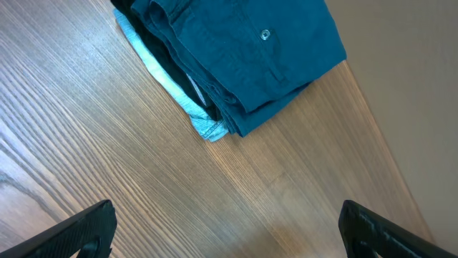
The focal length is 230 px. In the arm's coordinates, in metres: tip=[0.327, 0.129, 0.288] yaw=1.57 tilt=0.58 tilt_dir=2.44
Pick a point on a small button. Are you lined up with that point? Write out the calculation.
Small button: pixel (265, 33)
Spot straight below the gripper: (155, 145)
Gap right in the picture ≈ 0.155 m
Gap up in the picture ≈ 0.175 m
Picture right, in the arm's axes = (cos(yaw), sin(yaw)) = (cos(1.57), sin(1.57)) = (0.001, 1.000)
Picture up, in the arm's axes = (-sin(yaw), cos(yaw)) = (-1.000, 0.001)
Move = gap right × picture right + gap up × picture up = 0.155 × (0.001, 1.000) + 0.175 × (-1.000, 0.001) = (-0.175, 0.155) m
Target = tip + move = (0.327, 0.129) + (-0.175, 0.155) = (0.152, 0.284) m
Distance to move = √((-0.175)² + 0.155²) = 0.234 m
Lined up (within 0.02 m)? 0.234 ≥ 0.02, so no
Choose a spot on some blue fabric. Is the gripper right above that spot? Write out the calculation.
Blue fabric: pixel (212, 129)
Spot straight below the gripper: (155, 145)
Gap right in the picture ≈ 0.084 m
Gap up in the picture ≈ 0.026 m
Picture right, in the arm's axes = (cos(yaw), sin(yaw)) = (cos(1.57), sin(1.57)) = (0.001, 1.000)
Picture up, in the arm's axes = (-sin(yaw), cos(yaw)) = (-1.000, 0.001)
Move = gap right × picture right + gap up × picture up = 0.084 × (0.001, 1.000) + 0.026 × (-1.000, 0.001) = (-0.026, 0.084) m
Target = tip + move = (0.327, 0.129) + (-0.026, 0.084) = (0.301, 0.213) m
Distance to move = √((-0.026)² + 0.084²) = 0.088 m
Lined up (within 0.02 m)? 0.088 ≥ 0.02, so no
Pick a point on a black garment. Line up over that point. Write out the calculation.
Black garment: pixel (154, 45)
Spot straight below the gripper: (155, 145)
Gap right in the picture ≈ -0.004 m
Gap up in the picture ≈ 0.150 m
Picture right, in the arm's axes = (cos(yaw), sin(yaw)) = (cos(1.57), sin(1.57)) = (0.001, 1.000)
Picture up, in the arm's axes = (-sin(yaw), cos(yaw)) = (-1.000, 0.001)
Move = gap right × picture right + gap up × picture up = -0.004 × (0.001, 1.000) + 0.150 × (-1.000, 0.001) = (-0.150, -0.004) m
Target = tip + move = (0.327, 0.129) + (-0.150, -0.004) = (0.177, 0.125) m
Distance to move = √((-0.150)² + (-0.004)²) = 0.150 m
Lined up before the move (within 0.02 m)? 0.150 ≥ 0.02, so no
